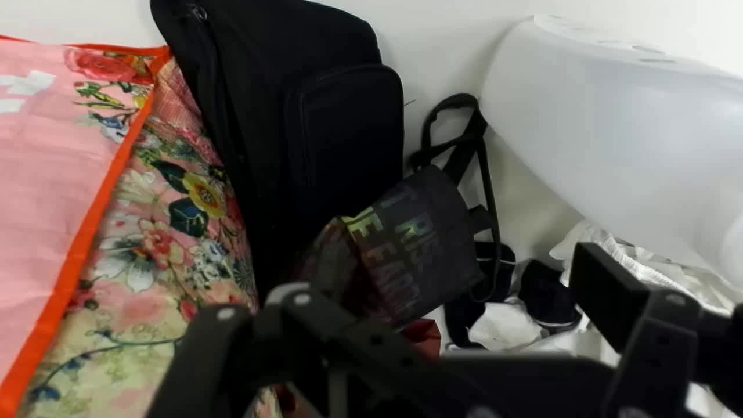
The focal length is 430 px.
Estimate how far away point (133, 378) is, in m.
0.21
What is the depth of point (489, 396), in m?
0.07
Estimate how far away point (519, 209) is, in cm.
47.6
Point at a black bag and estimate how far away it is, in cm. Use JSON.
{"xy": [298, 92], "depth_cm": 33.6}
